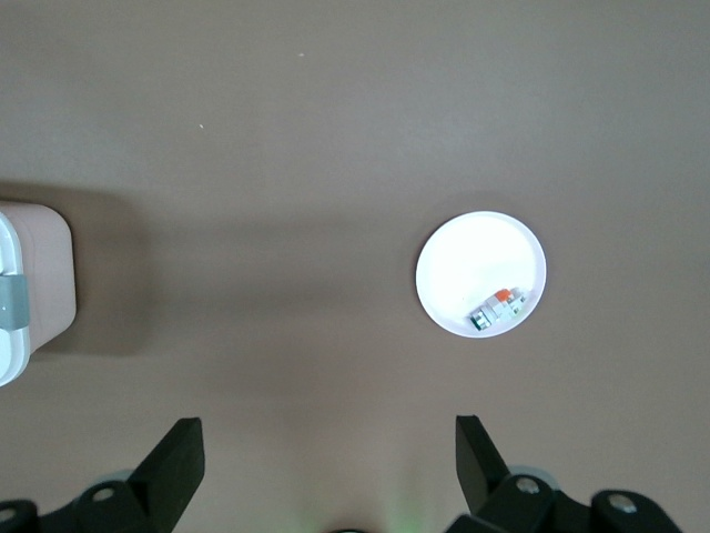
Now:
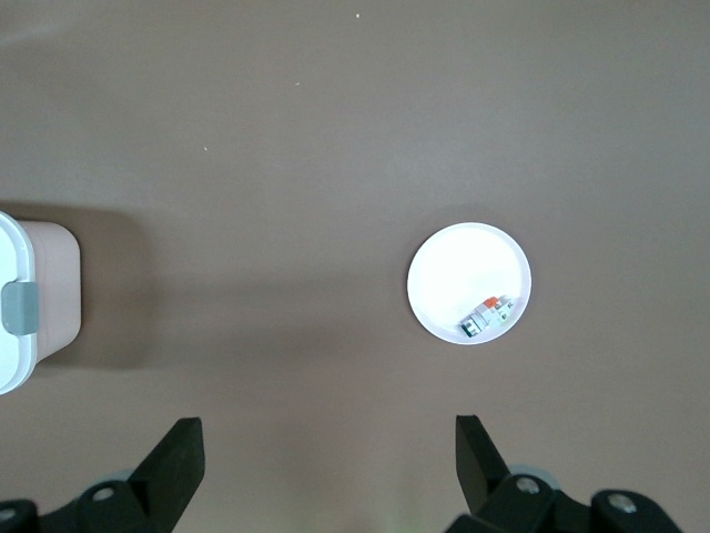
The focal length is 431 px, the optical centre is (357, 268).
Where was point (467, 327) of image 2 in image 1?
[477, 319]
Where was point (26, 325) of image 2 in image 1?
[16, 320]
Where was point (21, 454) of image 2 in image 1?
[24, 435]
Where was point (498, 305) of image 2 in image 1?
[510, 299]
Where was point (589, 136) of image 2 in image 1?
[619, 118]
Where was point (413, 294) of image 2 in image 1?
[421, 284]
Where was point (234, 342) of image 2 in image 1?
[235, 330]
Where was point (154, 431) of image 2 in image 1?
[156, 416]
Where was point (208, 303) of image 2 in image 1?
[207, 290]
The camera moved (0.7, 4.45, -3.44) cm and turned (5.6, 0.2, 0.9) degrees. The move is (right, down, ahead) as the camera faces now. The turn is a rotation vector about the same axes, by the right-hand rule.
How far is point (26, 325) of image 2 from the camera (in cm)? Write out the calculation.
In image 1: (16, 320)
Lens distortion: small
Without the rotation = (16, 320) rotated by (-5.6, -0.2, -0.9) degrees = (9, 369)
Parallax in y = 369 - 325 = 44 px
Pixels from centre = 369 - 268 = 101 px
Depth = (focal length * move down - pixels from centre * move ahead) / parallax = (431 * 4.45 - 101 * (-3.44)) / 44 = (1917.95 - (-347.44)) / 44 = 2265.39 / 44 = 51.5 cm
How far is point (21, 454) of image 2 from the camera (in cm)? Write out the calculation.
In image 1: (24, 435)
Lens distortion: small
Without the rotation = (24, 435) rotated by (-5.6, -0.2, -0.9) degrees = (10, 492)
Parallax in y = 492 - 454 = 38 px
Pixels from centre = 492 - 268 = 224 px
Depth = (focal length * move down - pixels from centre * move ahead) / parallax = (431 * 4.45 - 224 * (-3.44)) / 38 = (1917.95 - (-770.56)) / 38 = 2688.51 / 38 = 70.8 cm
